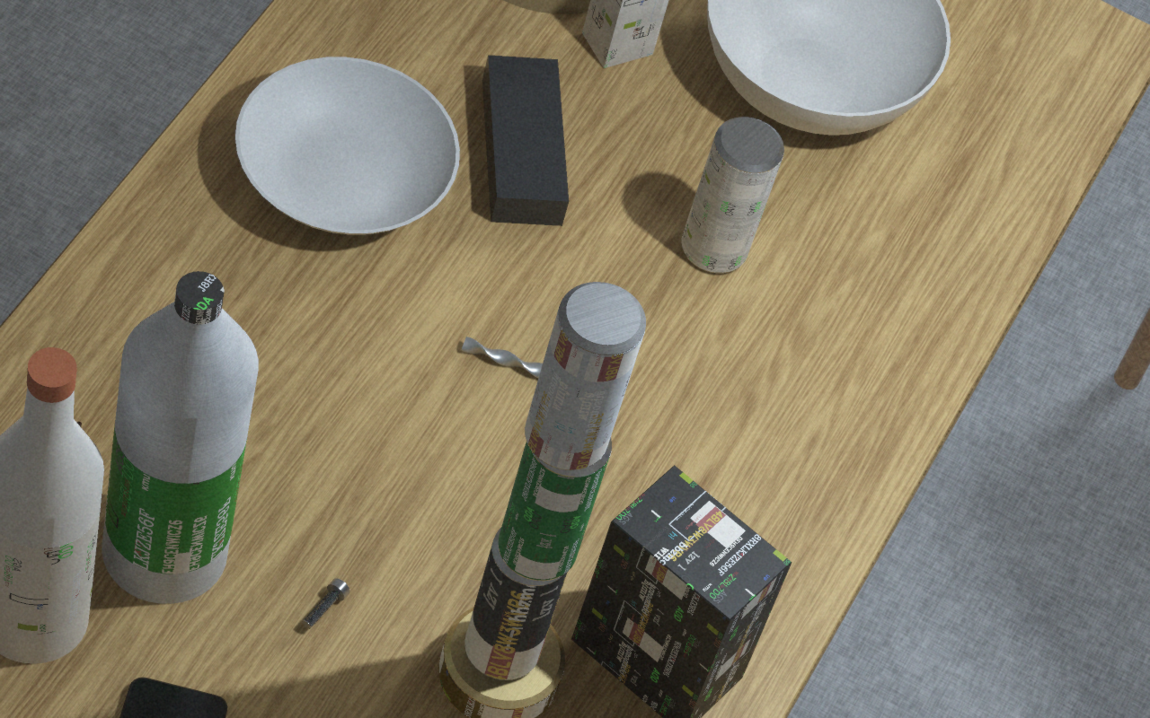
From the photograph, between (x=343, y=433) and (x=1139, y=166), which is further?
(x=1139, y=166)

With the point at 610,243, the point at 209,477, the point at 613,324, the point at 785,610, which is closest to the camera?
the point at 613,324

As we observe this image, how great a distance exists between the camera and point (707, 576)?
7.204ft

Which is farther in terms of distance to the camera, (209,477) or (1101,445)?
(1101,445)

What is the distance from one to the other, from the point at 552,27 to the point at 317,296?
1.123 feet

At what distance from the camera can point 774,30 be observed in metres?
2.695

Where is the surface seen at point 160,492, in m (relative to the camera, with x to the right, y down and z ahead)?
(-0.274, 0.088, 2.182)

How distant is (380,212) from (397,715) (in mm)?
434

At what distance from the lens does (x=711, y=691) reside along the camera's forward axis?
2284 mm

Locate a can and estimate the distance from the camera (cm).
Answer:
(548,516), 209.2 cm

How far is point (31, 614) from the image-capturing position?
2.198 m

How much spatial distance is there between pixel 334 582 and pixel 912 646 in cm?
109.2

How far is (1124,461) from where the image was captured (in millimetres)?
3451

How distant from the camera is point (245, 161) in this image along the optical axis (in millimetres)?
2488

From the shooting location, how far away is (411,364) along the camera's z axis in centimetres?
244.9

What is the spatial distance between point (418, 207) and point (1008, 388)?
1.139m

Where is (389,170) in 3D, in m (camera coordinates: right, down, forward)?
(-0.143, -0.146, 2.546)

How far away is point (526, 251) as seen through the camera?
2529 mm
